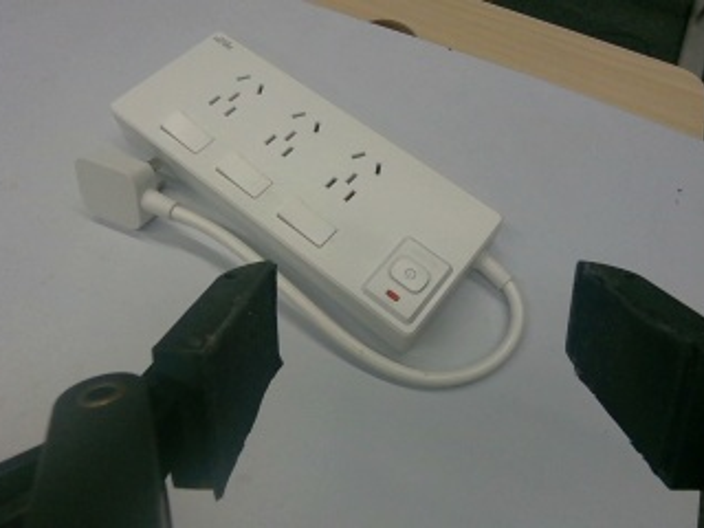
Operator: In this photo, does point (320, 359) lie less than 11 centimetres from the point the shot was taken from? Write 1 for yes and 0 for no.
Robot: 0
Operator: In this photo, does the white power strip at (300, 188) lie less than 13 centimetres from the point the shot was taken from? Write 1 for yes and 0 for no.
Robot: 0
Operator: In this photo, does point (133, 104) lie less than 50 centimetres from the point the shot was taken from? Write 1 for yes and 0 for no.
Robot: 1
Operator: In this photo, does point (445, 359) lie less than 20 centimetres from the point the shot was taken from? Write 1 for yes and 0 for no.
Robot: 0
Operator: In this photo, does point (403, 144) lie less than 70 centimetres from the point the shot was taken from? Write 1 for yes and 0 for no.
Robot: 1
